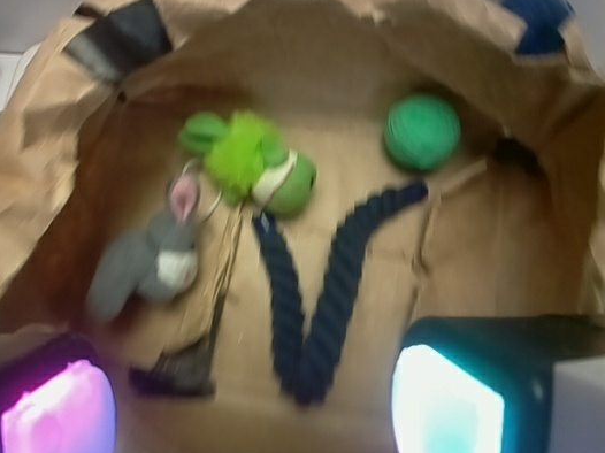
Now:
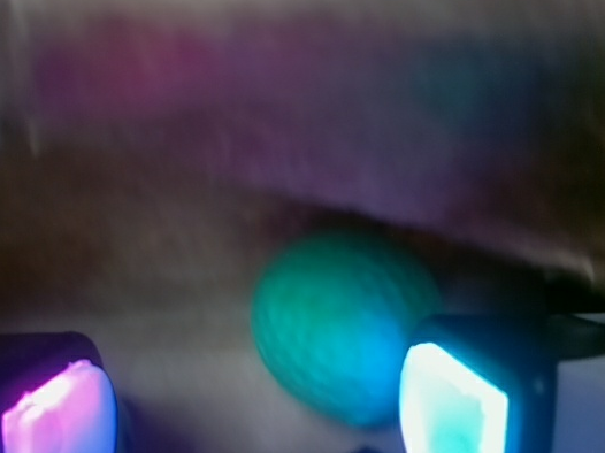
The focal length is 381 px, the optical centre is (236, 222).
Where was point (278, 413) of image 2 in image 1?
[381, 166]
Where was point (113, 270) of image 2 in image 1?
[315, 93]
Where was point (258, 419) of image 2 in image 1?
[372, 167]
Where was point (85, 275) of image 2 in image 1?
[300, 93]
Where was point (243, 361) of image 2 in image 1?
[368, 145]
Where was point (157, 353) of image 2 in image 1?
[327, 135]
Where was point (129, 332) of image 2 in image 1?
[314, 125]
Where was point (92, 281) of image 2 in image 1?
[302, 96]
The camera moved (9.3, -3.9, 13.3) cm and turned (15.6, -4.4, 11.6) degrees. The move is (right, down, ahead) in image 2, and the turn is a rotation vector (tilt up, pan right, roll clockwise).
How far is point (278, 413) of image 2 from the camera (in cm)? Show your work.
In image 1: (381, 166)
Lens distortion: small
Corrected for the turn = (381, 166) rotated by (-15.6, 4.4, -11.6) degrees = (409, 238)
Shift in y = 238 - 413 = -175 px
Pixels from centre = 238 - 222 = 16 px
Depth = (focal length * move down - pixels from centre * move ahead) / shift = (381 * (-3.9) - 16 * 13.3) / (-175) = (-1485.9 - 212.8) / (-175) = -1698.7 / (-175) = 9.7 cm
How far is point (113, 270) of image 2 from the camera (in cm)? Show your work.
In image 1: (315, 93)
Lens distortion: small
Corrected for the turn = (315, 93) rotated by (-15.6, 4.4, -11.6) degrees = (324, 184)
Shift in x = 324 - 113 = 211 px
Pixels from centre = 324 - 236 = 88 px
Depth = (focal length * move right - pixels from centre * move ahead) / shift = (381 * 9.3 - 88 * 13.3) / 211 = (3543.3 - 1170.4) / 211 = 2372.9 / 211 = 11.2 cm
